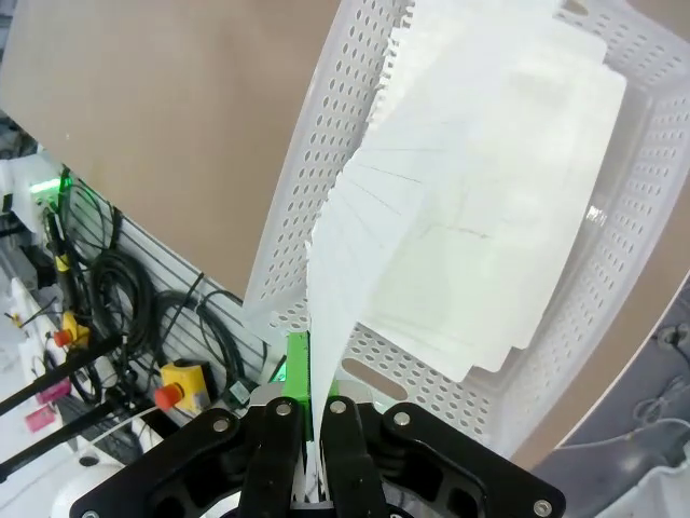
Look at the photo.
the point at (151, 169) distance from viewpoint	391 mm
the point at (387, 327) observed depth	313 mm
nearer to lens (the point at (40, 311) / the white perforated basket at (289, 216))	the white perforated basket at (289, 216)
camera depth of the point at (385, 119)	265 mm
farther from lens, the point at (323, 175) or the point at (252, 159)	the point at (252, 159)
